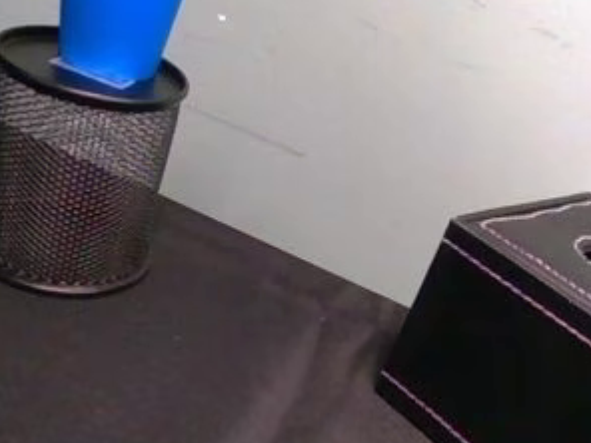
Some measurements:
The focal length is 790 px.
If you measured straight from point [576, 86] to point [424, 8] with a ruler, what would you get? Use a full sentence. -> Measured in 3D, the distance from point [576, 86] to point [424, 8] is 0.135 m.
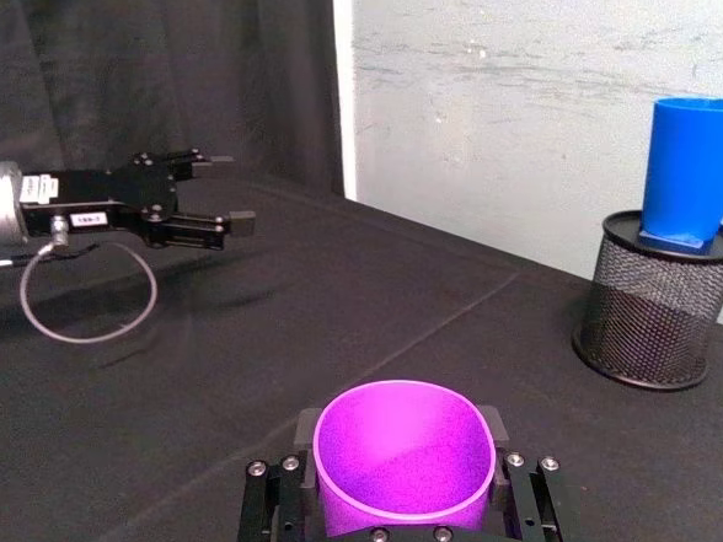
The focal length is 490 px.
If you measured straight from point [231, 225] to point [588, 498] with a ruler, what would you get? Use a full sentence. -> Measured in 3D, the distance from point [231, 225] to point [588, 498] is 0.283 m.
